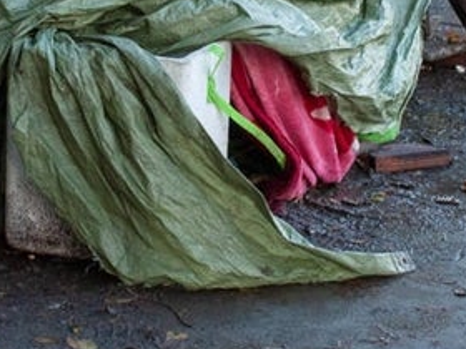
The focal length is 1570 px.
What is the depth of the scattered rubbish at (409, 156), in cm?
641.0
